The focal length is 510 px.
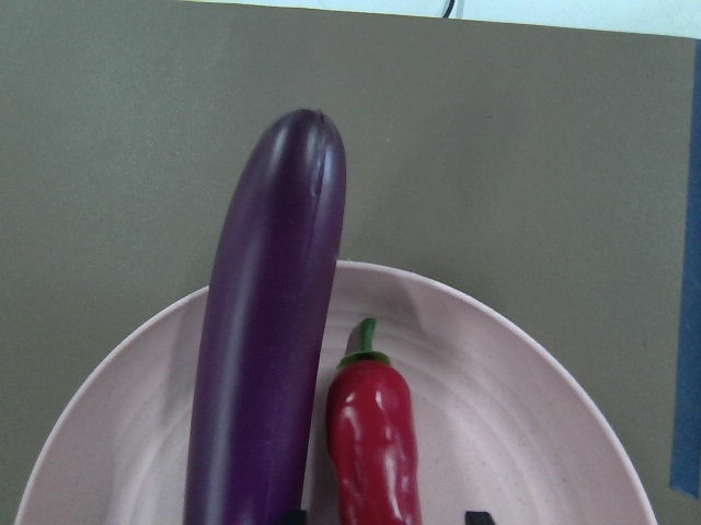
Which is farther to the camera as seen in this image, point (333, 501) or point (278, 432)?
point (333, 501)

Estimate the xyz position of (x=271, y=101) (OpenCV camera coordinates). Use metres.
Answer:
(-0.040, -0.082, 0.254)

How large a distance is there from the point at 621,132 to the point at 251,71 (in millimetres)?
178

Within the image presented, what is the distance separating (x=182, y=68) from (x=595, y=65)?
204 mm

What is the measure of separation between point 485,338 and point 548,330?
38mm

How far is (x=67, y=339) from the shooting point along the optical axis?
0.24m

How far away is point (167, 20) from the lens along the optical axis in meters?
0.28

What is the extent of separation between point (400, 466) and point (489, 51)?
190 mm

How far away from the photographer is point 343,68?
0.828 feet

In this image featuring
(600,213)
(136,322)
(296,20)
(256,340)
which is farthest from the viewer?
(296,20)

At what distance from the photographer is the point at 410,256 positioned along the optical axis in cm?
22.3

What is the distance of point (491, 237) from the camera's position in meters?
0.22

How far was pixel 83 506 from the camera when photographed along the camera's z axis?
0.20 m

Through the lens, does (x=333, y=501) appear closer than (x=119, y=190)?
Yes

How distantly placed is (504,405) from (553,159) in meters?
0.11

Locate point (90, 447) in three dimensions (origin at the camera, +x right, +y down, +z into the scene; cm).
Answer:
(-10.3, 7.2, 20.1)

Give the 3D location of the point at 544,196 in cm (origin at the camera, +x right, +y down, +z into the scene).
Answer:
(8.4, -3.0, 22.1)

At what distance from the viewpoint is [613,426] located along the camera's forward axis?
0.639 ft

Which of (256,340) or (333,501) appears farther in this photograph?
(333,501)

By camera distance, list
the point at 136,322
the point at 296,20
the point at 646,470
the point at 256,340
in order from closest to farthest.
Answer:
the point at 256,340 → the point at 646,470 → the point at 136,322 → the point at 296,20

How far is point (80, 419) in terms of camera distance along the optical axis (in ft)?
0.64

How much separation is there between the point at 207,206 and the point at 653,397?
20.7cm

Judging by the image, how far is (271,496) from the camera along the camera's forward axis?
0.15m
